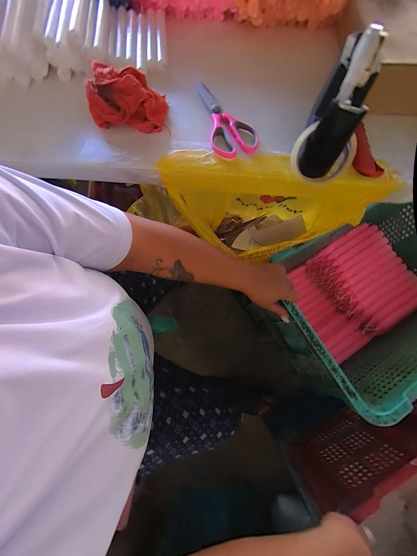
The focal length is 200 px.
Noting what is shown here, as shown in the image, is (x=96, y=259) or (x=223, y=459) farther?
(x=223, y=459)

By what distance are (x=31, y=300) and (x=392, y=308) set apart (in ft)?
2.541

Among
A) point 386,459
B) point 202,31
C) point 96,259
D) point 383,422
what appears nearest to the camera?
point 96,259

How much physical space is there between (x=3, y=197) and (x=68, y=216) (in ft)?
0.168

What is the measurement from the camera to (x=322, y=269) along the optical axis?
2.170ft

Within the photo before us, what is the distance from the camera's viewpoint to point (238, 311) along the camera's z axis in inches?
39.42

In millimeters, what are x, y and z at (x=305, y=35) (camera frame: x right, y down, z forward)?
(231, -580, 474)

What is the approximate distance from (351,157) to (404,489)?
0.890 meters

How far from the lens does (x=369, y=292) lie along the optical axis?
0.580m

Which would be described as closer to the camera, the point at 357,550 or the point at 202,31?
the point at 357,550

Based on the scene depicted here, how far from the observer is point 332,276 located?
616 mm

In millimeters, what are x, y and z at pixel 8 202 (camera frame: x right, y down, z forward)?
(-162, -61, 161)

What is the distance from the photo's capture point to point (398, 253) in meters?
0.612

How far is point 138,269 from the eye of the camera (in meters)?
0.314

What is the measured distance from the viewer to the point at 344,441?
1.677 feet

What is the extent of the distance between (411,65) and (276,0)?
303 millimetres

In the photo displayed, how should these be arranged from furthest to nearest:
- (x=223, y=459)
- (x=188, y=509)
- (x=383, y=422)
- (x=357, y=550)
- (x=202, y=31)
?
1. (x=223, y=459)
2. (x=188, y=509)
3. (x=202, y=31)
4. (x=383, y=422)
5. (x=357, y=550)

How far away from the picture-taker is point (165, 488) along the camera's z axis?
852 millimetres

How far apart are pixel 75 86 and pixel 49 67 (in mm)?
55

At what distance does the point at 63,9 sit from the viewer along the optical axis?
0.447 m

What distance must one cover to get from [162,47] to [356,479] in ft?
3.758

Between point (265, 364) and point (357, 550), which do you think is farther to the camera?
point (265, 364)

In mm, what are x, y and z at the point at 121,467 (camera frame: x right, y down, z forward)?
(-83, 181, 190)
